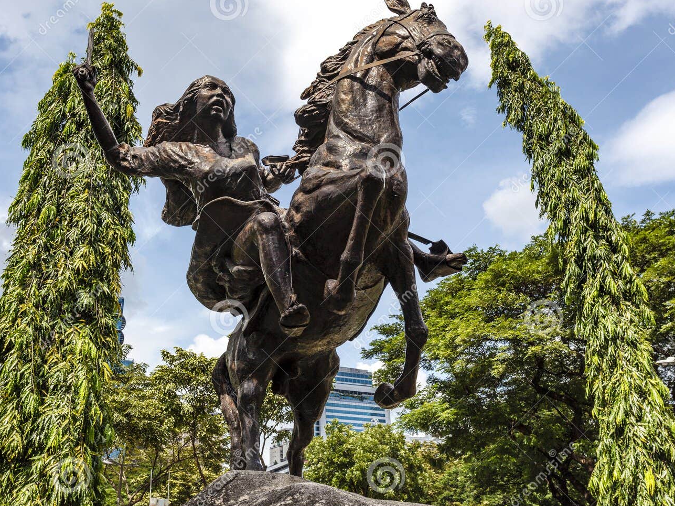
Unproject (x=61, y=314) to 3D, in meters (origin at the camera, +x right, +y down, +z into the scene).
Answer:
(-5.68, 1.26, 12.27)

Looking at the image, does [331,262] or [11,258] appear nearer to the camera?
[331,262]

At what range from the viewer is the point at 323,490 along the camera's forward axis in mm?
2888

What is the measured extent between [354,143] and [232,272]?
1206mm

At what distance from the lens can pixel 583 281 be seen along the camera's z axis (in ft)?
52.2

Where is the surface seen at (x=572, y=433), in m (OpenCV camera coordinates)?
(6.83, 5.24, 18.07)

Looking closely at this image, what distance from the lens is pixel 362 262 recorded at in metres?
3.74

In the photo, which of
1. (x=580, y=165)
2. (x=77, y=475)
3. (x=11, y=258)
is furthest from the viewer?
(x=580, y=165)

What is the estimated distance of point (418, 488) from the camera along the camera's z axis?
22081 millimetres

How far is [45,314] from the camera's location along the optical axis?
39.7 ft

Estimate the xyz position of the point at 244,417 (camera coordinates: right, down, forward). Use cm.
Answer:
(-59, 105, 387)

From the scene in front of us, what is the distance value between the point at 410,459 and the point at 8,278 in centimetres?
1506

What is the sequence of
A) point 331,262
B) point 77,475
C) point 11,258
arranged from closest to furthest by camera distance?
point 331,262 < point 77,475 < point 11,258

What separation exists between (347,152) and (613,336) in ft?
40.5

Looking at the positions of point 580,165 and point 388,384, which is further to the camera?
point 580,165

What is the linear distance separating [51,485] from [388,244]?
942 centimetres

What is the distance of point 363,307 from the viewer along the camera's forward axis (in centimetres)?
407

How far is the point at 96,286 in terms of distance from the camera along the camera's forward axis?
12.6 meters

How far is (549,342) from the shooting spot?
17.3m

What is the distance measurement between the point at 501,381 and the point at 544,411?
4.68 feet

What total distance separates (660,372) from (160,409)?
14.6m

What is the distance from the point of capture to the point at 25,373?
454 inches

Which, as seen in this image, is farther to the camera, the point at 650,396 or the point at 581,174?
the point at 581,174
